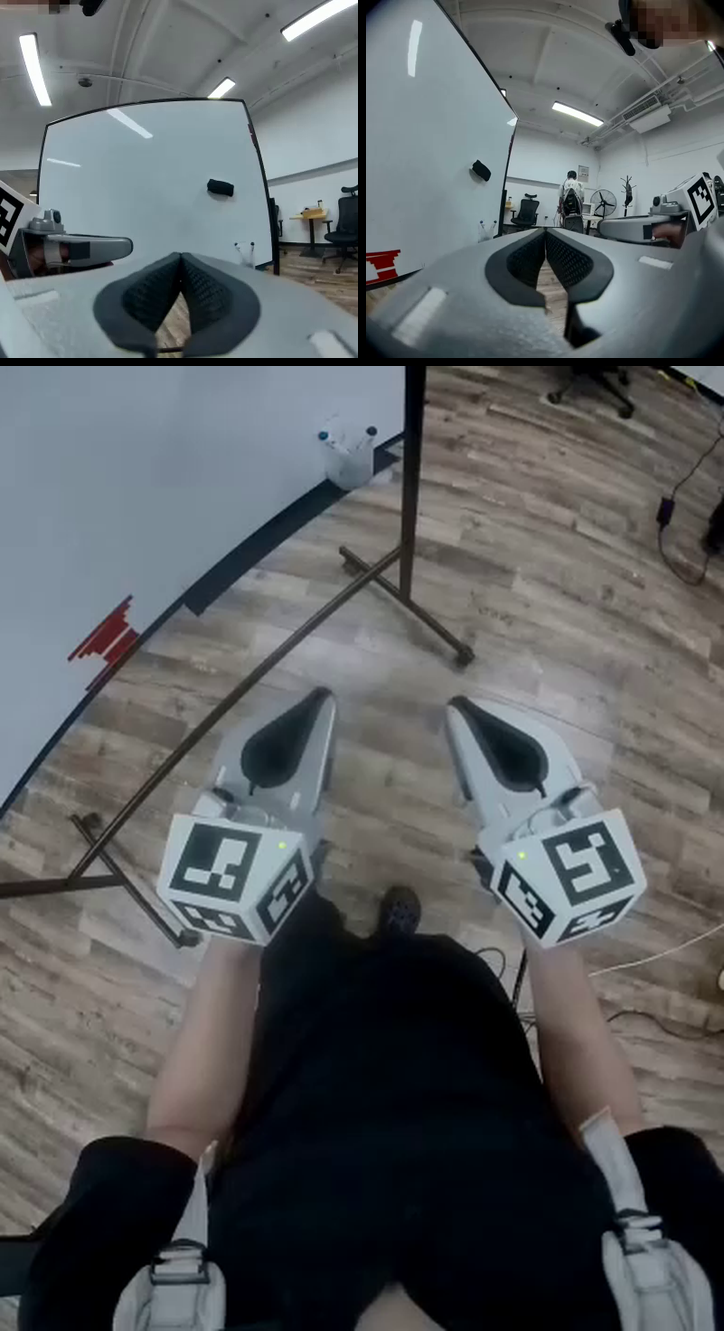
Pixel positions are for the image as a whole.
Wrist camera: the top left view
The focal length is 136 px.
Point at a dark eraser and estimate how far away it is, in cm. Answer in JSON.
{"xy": [220, 189], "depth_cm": 56.9}
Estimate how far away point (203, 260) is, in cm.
9.7
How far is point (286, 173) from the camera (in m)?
2.393
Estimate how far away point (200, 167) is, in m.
0.615
